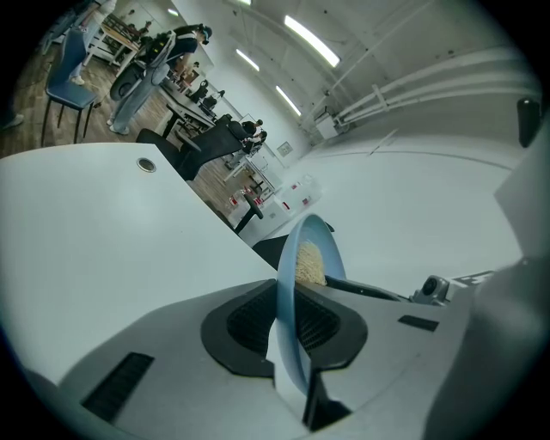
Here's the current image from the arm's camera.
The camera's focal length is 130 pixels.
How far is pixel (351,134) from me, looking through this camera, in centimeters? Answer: 264.0 cm or so.
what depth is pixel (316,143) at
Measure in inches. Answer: Somewhere near 191.6 in.
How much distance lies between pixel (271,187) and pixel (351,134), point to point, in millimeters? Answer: Somewhere around 2387 mm.
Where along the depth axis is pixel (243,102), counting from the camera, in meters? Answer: It's 4.077 m away.
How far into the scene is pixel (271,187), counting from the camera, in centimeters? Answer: Close to 291.9 cm.
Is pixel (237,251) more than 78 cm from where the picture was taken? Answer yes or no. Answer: no
